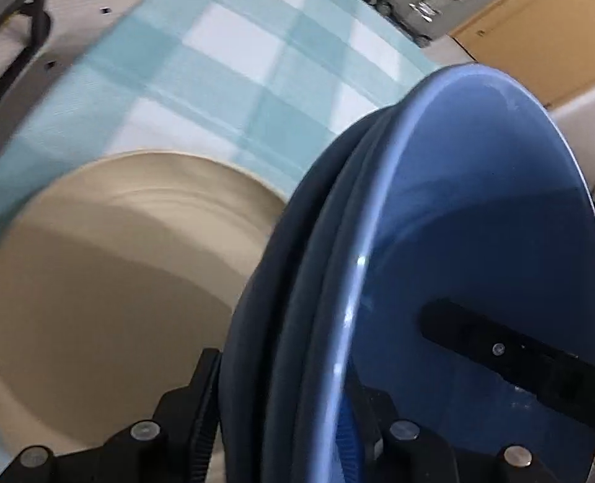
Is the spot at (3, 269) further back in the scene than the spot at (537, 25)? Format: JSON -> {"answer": false}
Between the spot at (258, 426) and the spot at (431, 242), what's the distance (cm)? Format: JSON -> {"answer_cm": 11.3}
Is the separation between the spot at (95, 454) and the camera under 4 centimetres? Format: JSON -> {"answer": false}
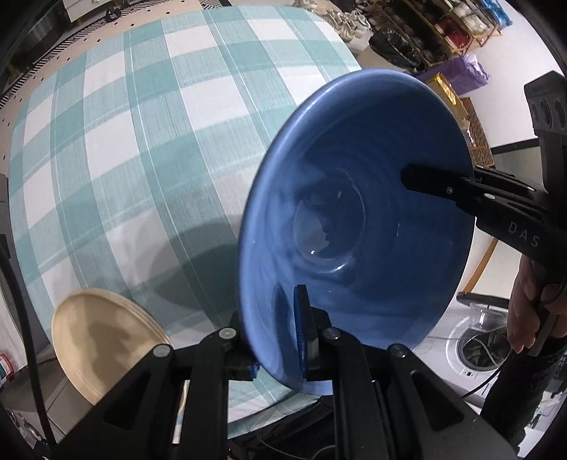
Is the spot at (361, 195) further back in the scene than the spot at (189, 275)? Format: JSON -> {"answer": false}
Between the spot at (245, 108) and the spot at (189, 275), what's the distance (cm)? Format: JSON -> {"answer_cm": 22.6}
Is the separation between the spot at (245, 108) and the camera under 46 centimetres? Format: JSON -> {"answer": true}
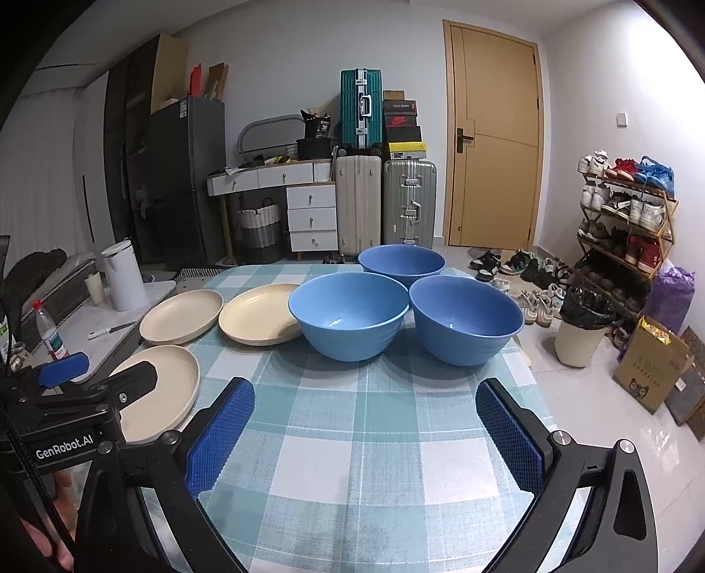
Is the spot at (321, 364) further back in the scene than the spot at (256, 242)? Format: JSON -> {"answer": false}
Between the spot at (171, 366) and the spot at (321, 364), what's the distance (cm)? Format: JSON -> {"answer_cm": 24.5}
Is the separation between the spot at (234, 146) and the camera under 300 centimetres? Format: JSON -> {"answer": true}
